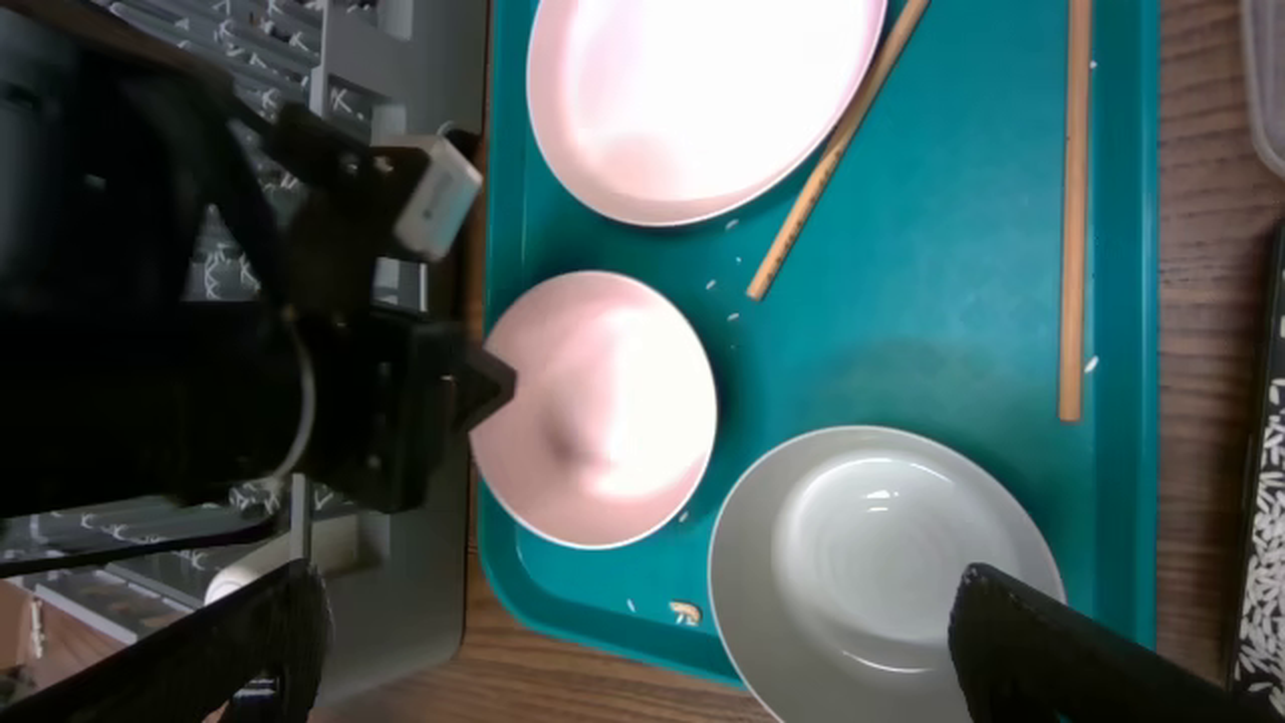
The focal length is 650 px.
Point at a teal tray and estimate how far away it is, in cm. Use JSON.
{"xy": [898, 334], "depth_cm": 26.7}
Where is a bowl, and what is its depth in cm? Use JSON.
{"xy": [864, 513], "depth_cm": 26.9}
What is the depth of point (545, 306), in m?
0.324
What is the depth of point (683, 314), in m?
0.319
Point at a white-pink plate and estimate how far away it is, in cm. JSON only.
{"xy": [591, 450], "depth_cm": 34.2}
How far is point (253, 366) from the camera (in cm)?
19.0
